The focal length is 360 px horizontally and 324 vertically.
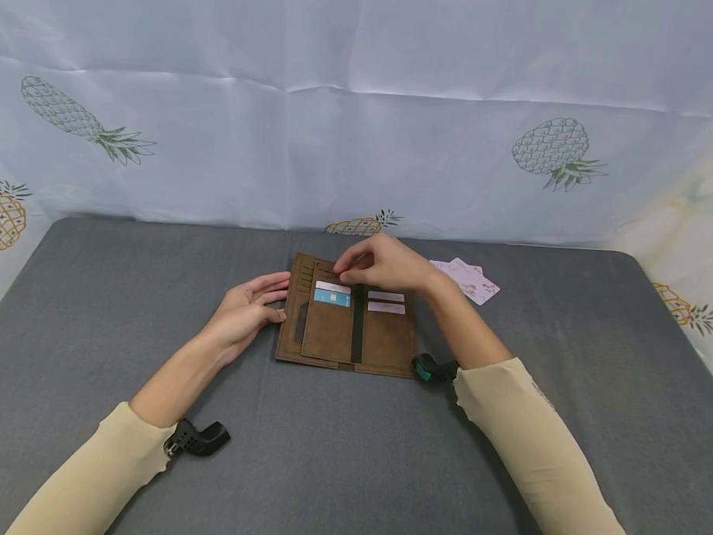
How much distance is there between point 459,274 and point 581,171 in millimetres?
225

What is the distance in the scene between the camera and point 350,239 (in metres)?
0.64

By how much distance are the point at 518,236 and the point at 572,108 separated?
27.9 cm

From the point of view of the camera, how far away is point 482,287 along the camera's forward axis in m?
0.60

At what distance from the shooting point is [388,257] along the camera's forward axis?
1.493 ft

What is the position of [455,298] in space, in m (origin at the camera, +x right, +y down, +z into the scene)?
(0.112, 0.040, 0.433)

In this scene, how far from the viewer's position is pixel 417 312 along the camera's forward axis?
1.791ft

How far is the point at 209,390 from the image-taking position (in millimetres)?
430

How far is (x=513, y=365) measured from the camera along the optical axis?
39.7 centimetres

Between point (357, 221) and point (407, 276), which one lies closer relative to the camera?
point (407, 276)

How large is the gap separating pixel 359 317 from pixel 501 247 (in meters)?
0.31

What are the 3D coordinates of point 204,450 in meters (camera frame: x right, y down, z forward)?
(-0.164, 0.221, 0.373)

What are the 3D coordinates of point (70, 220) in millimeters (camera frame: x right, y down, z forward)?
(-484, -88, 549)

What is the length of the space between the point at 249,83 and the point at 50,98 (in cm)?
24.2

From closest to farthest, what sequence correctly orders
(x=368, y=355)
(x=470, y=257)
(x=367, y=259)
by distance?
(x=368, y=355) < (x=367, y=259) < (x=470, y=257)

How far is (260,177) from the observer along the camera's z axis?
49.7cm

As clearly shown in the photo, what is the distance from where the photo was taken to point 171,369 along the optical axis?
36.4 centimetres

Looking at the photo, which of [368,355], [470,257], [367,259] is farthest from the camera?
[470,257]

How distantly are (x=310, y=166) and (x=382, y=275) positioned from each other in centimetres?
19.3

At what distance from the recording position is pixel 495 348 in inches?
16.48

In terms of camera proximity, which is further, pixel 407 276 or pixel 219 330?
pixel 407 276

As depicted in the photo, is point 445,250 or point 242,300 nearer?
point 242,300

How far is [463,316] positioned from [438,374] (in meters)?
0.09
